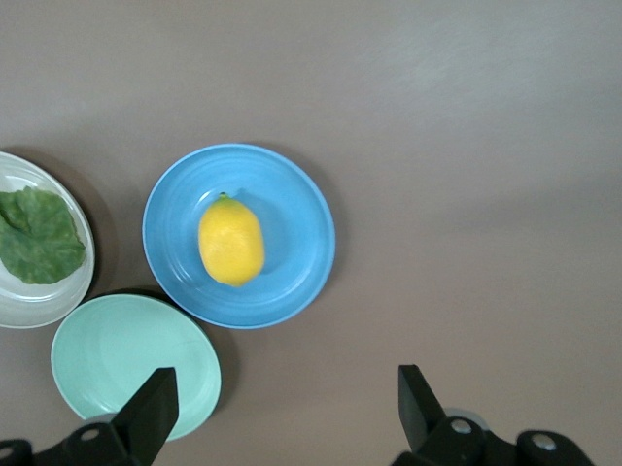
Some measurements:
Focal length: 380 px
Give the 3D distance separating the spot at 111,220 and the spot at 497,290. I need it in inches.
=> As the crow flies, the spot at 111,220 to the spot at 497,290 is 16.8 inches.
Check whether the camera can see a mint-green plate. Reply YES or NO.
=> YES.
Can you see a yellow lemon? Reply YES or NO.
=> YES.
